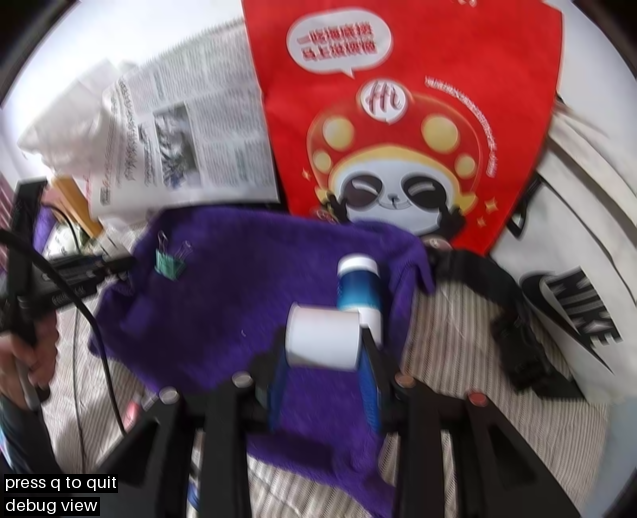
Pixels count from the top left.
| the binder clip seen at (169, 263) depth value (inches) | 9.9 |
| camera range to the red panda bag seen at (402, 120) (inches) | 5.8 |
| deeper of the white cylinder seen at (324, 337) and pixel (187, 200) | pixel (187, 200) |
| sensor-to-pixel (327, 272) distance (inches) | 9.4 |
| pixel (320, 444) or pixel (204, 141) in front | pixel (320, 444) |
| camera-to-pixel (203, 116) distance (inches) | 7.4 |
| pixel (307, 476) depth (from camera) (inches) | 4.6 |
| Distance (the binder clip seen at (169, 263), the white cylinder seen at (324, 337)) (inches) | 9.5 |
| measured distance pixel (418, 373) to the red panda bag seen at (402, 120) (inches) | 7.8 |
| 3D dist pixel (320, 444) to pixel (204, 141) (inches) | 11.9 |
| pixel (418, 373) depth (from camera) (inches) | 7.1 |
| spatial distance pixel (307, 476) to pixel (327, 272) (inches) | 7.1 |
